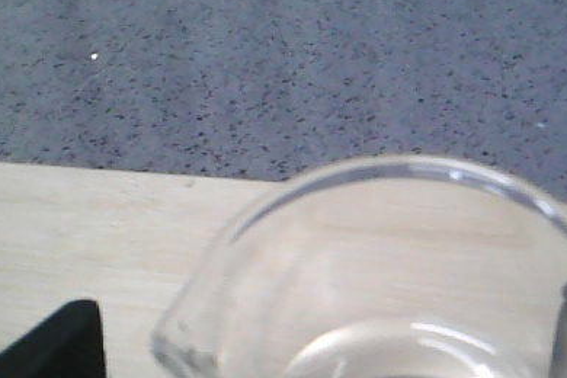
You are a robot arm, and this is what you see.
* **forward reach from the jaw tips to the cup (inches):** 0.9
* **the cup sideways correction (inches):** 0.4 to the right
